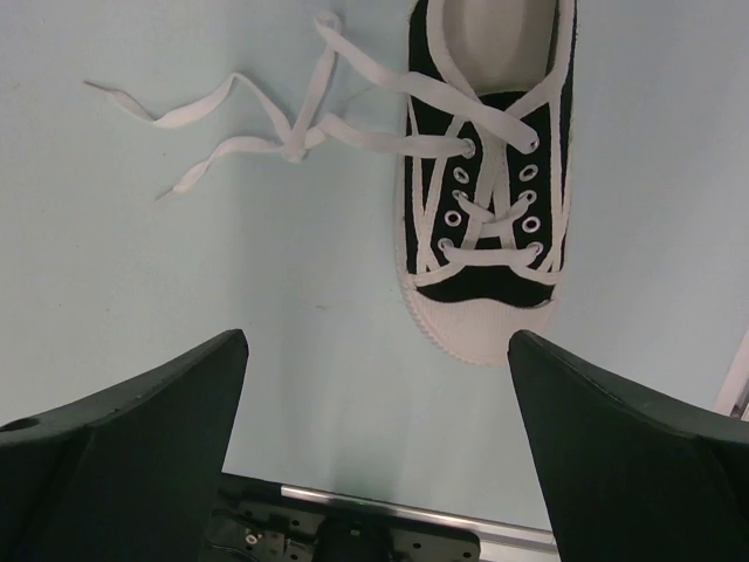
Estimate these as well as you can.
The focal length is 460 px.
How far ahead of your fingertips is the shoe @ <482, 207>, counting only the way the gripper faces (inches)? The shoe @ <482, 207>: 3.4 in.
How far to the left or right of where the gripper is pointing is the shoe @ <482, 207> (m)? My estimate is 0.051 m to the right.
